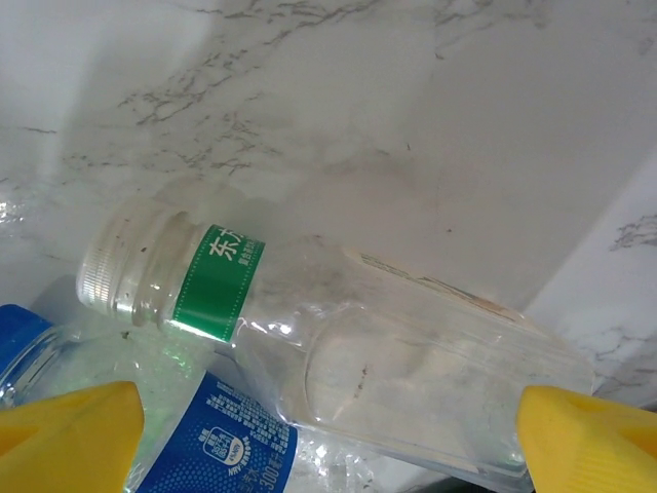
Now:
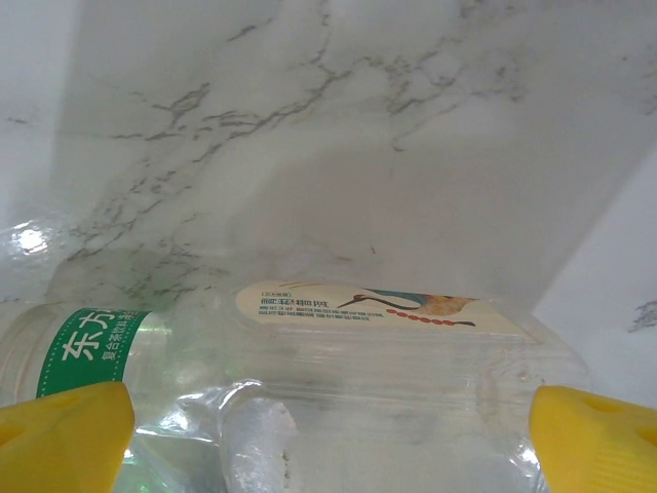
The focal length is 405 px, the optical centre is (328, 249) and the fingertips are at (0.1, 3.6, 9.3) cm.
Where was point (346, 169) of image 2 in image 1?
[394, 70]
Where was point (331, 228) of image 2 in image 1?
[375, 122]
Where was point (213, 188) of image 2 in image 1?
[278, 71]
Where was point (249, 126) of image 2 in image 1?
[317, 18]
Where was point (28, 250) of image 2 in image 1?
[101, 109]
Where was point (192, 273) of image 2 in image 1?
[249, 150]
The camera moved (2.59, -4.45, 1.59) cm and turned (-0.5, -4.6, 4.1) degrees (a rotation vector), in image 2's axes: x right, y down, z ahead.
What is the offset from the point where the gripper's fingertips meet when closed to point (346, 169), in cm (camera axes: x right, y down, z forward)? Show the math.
In image 1: (394, 70)
Lens distortion: small
Corrected for the turn = (394, 70) rotated by (0.5, 4.6, -4.1) degrees = (415, 57)
Disparity in y = 57 - 169 = -112 px
Pixels from centre = 57 - 249 = -192 px
Depth = (focal length * move down - pixels from centre * move ahead) / disparity = (405 * (-4.45) - (-192) * 1.59) / (-112) = (-1802.25 - (-305.28)) / (-112) = -1496.97 / (-112) = 13.4 cm
Right of the camera = (x - centre x) * depth / focal length = (346 - 328) * 13.4 / 405 = 0.6 cm
Down from the camera = (y - centre y) * depth / focal length = (169 - 249) * 13.4 / 405 = -2.6 cm
Offset = (right, down, depth) - fingertips = (0.6, -2.6, 13.4) - (0.1, 3.6, 9.3) = (0.5, -6.2, 4.1) cm
Between the fingers? no
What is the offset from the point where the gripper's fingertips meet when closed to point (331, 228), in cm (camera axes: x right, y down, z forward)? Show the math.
In image 1: (375, 122)
Lens distortion: small
Corrected for the turn = (375, 122) rotated by (0.5, 4.6, -4.1) degrees = (399, 112)
Disparity in y = 112 - 228 = -116 px
Pixels from centre = 112 - 249 = -137 px
Depth = (focal length * move down - pixels from centre * move ahead) / disparity = (405 * (-4.45) - (-137) * 1.59) / (-116) = (-1802.25 - (-217.83)) / (-116) = -1584.42 / (-116) = 13.7 cm
Right of the camera = (x - centre x) * depth / focal length = (331 - 328) * 13.7 / 405 = 0.1 cm
Down from the camera = (y - centre y) * depth / focal length = (228 - 249) * 13.7 / 405 = -0.7 cm
Offset = (right, down, depth) - fingertips = (0.1, -0.7, 13.7) - (0.1, 3.6, 9.3) = (0.0, -4.3, 4.4) cm
Between the fingers? no
